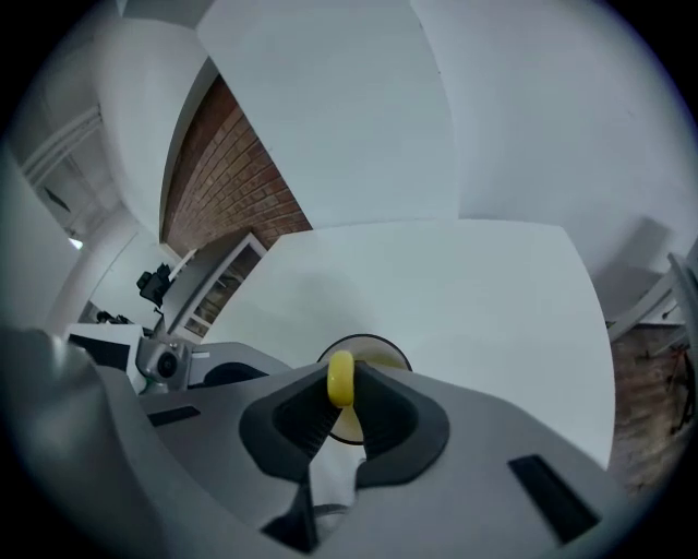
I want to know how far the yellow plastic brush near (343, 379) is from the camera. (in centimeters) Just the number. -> 8.8
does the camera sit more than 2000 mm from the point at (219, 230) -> nope
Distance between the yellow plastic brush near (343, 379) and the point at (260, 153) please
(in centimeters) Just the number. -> 80.8
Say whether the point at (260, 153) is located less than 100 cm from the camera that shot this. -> yep
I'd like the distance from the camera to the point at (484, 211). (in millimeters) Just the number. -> 393
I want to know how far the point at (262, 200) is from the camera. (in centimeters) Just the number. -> 74.5
